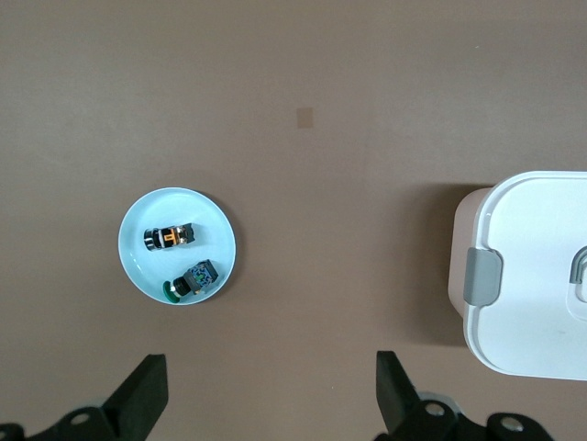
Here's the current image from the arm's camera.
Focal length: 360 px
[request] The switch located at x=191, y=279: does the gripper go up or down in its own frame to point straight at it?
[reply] down
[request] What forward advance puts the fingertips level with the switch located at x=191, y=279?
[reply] ~0.375 m
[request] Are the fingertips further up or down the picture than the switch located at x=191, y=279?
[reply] down
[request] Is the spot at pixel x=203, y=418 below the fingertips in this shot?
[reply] yes
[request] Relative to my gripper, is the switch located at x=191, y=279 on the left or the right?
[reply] left
